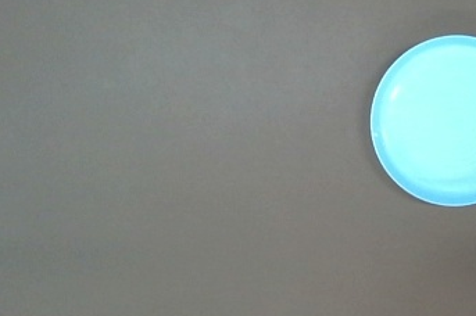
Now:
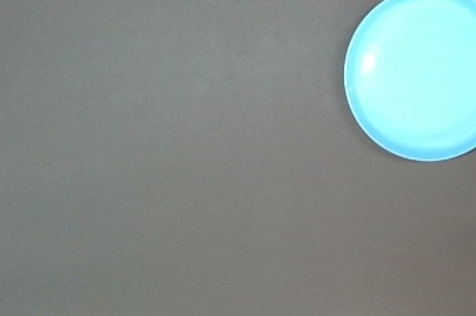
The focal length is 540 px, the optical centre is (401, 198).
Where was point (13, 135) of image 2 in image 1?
[31, 139]
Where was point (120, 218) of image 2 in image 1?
[129, 232]
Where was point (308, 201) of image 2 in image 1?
[321, 233]
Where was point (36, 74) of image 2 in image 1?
[62, 82]
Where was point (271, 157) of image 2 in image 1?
[288, 186]
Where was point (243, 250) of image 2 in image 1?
[250, 275]
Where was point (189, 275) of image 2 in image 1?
[193, 295]
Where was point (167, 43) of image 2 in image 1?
[196, 64]
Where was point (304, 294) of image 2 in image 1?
out of view
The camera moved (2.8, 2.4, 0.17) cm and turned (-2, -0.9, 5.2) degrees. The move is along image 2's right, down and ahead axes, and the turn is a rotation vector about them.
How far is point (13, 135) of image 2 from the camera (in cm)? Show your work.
In image 1: (31, 139)
Lens distortion: too large to triangulate
Depth by eye ≈ 63.5 cm
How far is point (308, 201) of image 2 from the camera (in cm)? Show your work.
In image 1: (321, 233)
Lens distortion: small
Without the rotation = (321, 233) rotated by (2, 0.9, -5.2) degrees = (332, 221)
Disparity in x = 332 - 308 = 24 px
Pixels from centre = 332 - 401 = -69 px
Depth = (focal length · move right - pixels from centre · move ahead) / disparity = (540 · 2.8 - (-69) · 0.17) / 24 = (1512 - (-11.73)) / 24 = 1523.73 / 24 = 63.5 cm
